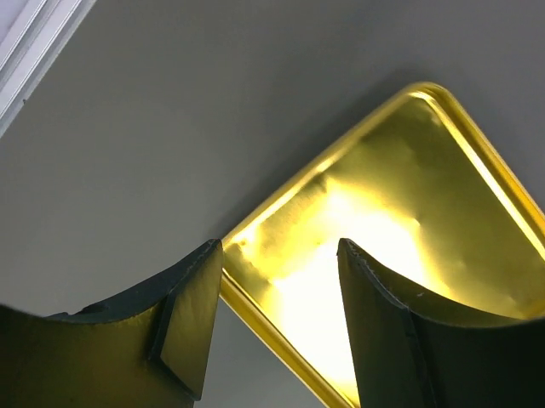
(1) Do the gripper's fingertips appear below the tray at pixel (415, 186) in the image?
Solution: Yes.
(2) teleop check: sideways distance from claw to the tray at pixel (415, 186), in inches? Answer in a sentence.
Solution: Measured sideways from the fingers, the position of the tray at pixel (415, 186) is 3.2 in to the right.
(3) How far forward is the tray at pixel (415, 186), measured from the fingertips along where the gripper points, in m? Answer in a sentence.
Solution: Moving straight along its axis, the tool tip reaches the level of the tray at pixel (415, 186) after 0.056 m.
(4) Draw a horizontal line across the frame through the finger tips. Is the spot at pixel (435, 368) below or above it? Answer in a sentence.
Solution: In the frame, the spot at pixel (435, 368) is below the finger tips.
